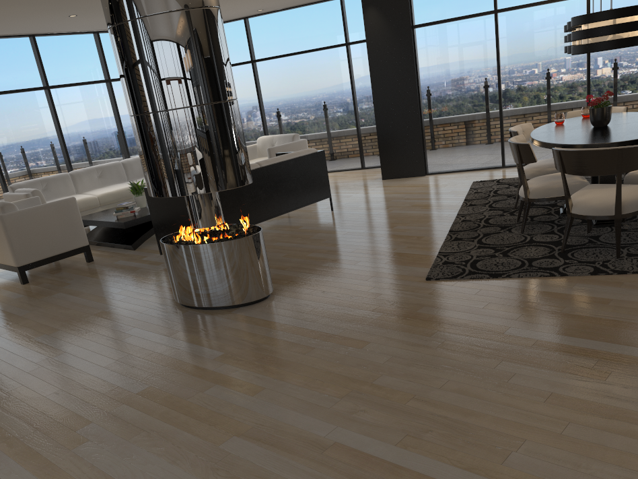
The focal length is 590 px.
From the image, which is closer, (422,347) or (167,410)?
(167,410)

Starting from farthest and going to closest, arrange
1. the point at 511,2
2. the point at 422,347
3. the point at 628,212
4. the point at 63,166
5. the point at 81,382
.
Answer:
the point at 63,166 → the point at 511,2 → the point at 628,212 → the point at 81,382 → the point at 422,347

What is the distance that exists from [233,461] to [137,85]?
2.76 meters

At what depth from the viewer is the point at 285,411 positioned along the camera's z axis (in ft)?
9.54

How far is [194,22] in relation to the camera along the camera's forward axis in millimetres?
4009

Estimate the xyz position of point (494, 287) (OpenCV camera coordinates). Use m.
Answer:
(1.22, 0.33, 4.11)

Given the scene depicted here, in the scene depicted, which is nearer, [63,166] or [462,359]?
[462,359]

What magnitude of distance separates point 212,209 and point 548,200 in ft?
9.08

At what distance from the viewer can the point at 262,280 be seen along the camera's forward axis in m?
4.51

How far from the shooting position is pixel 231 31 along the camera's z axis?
10.6 m

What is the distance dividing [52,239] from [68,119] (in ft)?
10.7

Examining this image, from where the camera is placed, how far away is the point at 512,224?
5.55m

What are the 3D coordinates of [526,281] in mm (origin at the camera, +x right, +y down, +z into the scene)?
(1449, 292, 4126)

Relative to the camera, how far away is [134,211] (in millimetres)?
7180

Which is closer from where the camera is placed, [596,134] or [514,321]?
[514,321]

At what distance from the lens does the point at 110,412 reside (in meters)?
3.17

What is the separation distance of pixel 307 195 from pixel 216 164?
2.93 metres

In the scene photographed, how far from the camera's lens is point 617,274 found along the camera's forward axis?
13.1 feet

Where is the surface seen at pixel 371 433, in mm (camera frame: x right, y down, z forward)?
(234, 870, 2605)

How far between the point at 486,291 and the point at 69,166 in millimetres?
7093

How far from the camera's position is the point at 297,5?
10.0 meters

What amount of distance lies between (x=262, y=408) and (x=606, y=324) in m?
1.97

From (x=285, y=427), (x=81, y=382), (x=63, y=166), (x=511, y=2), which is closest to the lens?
(x=285, y=427)
